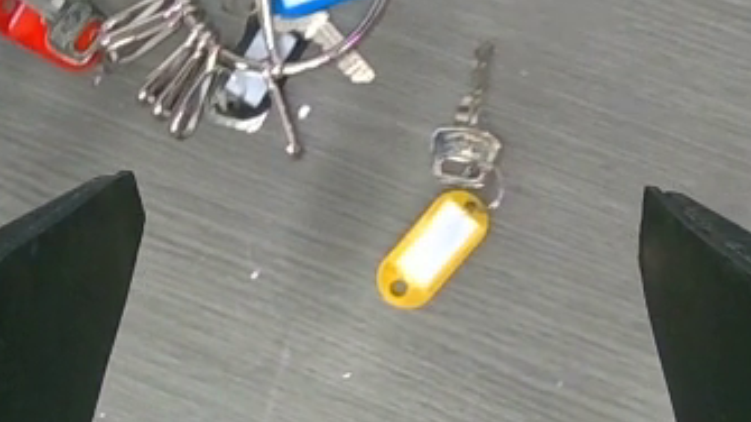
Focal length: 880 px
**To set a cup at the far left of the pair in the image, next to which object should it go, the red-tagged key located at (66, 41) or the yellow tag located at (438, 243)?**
the red-tagged key

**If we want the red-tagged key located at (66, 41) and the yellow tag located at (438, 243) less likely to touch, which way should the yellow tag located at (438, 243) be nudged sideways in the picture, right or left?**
right

